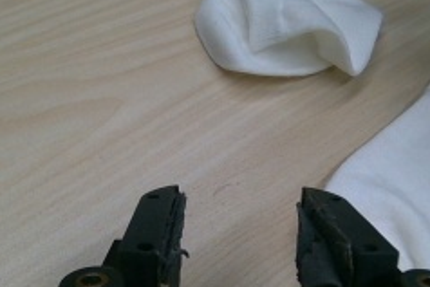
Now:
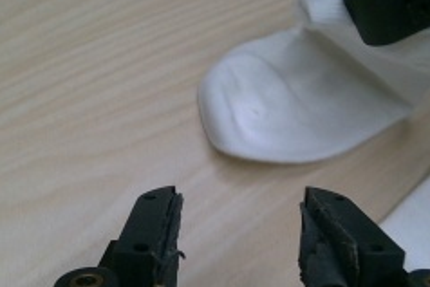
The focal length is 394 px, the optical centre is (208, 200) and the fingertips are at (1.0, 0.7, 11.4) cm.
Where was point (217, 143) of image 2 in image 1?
[224, 64]
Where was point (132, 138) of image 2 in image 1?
[128, 65]
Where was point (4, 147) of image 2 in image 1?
out of view
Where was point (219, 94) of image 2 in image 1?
[221, 21]
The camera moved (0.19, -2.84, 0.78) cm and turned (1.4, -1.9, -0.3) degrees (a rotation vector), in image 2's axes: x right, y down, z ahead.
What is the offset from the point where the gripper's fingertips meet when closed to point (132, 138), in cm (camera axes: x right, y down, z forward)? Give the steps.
In image 1: (128, 65)
Lens distortion: small
Without the rotation = (128, 65) rotated by (-1.4, 1.9, 0.3) degrees = (143, 76)
Shift in y = 76 - 138 = -62 px
Pixels from centre = 76 - 200 = -124 px
Depth = (focal length * move down - pixels from centre * move ahead) / shift = (394 * (-2.84) - (-124) * 0.78) / (-62) = (-1118.96 - (-96.72)) / (-62) = -1022.24 / (-62) = 16.5 cm
Right of the camera = (x - centre x) * depth / focal length = (132 - 208) * 16.5 / 394 = -3.2 cm
Down from the camera = (y - centre y) * depth / focal length = (138 - 200) * 16.5 / 394 = -2.6 cm
From the fingertips = (right, down, depth) - fingertips = (-3.2, -2.6, 16.5) - (1.0, 0.7, 11.4) = (-4.2, -3.3, 5.1) cm
Would closing now pinch that exact spot? no
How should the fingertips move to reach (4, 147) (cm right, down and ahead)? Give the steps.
In image 1: out of view, so can't triangulate
Depth: about 16.3 cm
Right of the camera = (x - centre x) * depth / focal length = (4 - 208) * 16.3 / 394 = -8.4 cm
Down from the camera = (y - centre y) * depth / focal length = (147 - 200) * 16.3 / 394 = -2.2 cm
From the fingertips = (right, down, depth) - fingertips = (-8.4, -2.2, 16.3) - (1.0, 0.7, 11.4) = (-9.4, -2.9, 4.9) cm
Would closing now pinch that exact spot? no
